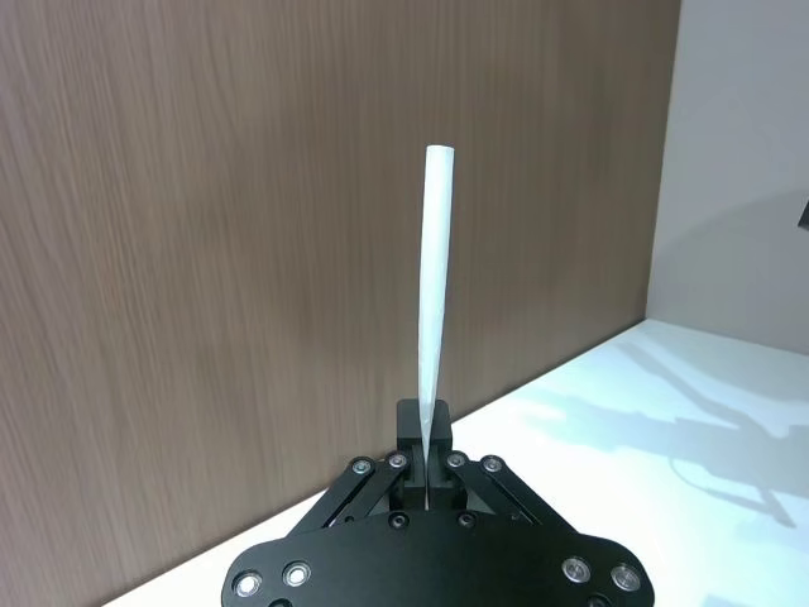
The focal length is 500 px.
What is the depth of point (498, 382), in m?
0.591
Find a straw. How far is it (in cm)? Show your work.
Location: (432, 318)
Opposite edges: (423, 475), (440, 146)
Span in pixels = √((440 - 423)² + (475 - 146)²) = 329 px
Real span ≈ 10.2 cm
Depth = focal length × real span / span in pixels = 500 × 10.2 / 329 = 15.5 cm
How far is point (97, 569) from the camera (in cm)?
33.3
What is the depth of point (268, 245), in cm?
36.2
